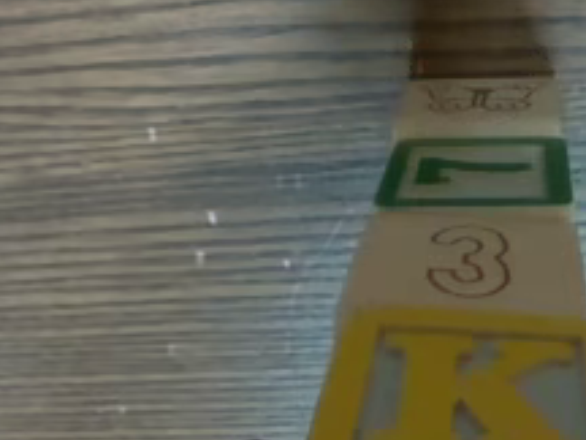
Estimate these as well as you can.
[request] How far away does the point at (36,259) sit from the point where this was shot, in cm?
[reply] 22.1 cm.
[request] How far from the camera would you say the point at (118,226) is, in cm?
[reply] 21.3 cm.
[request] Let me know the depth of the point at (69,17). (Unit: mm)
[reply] 193 mm.
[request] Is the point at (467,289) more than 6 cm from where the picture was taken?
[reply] Yes.
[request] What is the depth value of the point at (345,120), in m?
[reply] 0.188 m.
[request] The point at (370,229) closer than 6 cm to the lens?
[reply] No.
